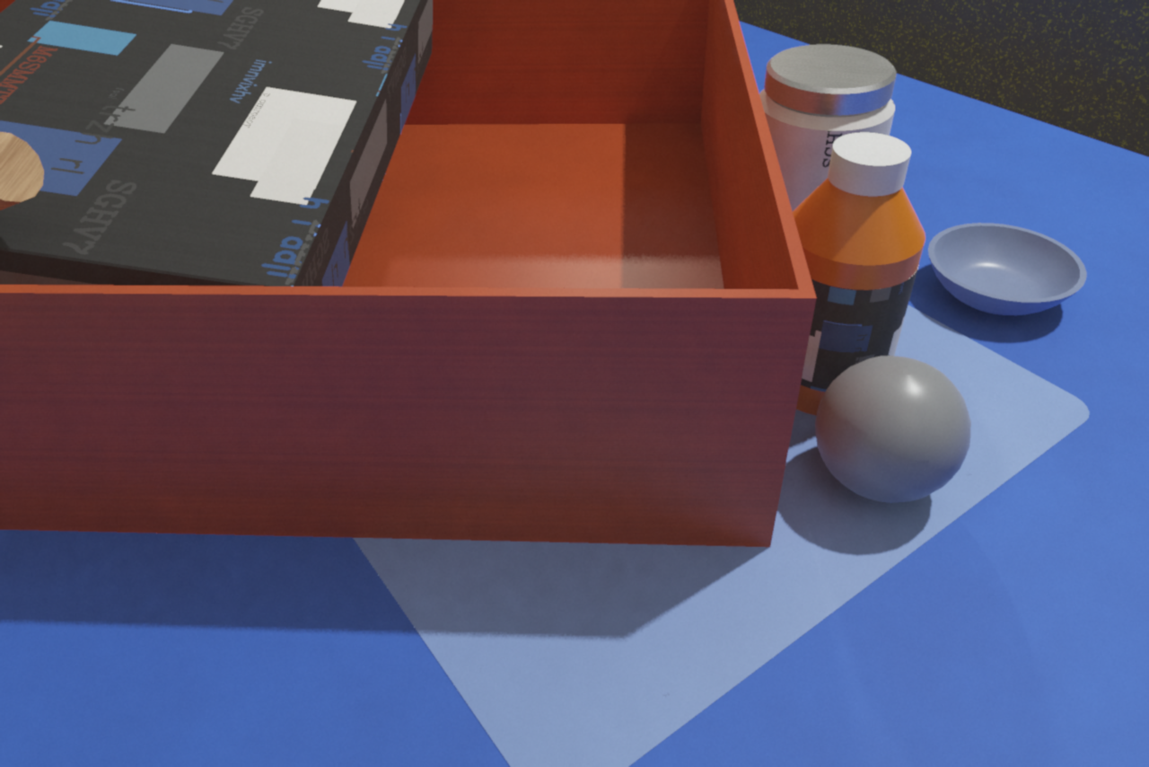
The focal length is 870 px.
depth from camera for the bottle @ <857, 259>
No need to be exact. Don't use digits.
thirty-five centimetres

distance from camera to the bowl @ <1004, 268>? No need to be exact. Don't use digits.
forty-eight centimetres

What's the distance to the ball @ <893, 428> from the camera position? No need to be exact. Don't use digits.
thirty-two centimetres

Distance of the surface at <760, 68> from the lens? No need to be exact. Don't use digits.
seventy-three centimetres

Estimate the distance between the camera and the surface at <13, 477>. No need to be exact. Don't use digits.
thirty-four centimetres

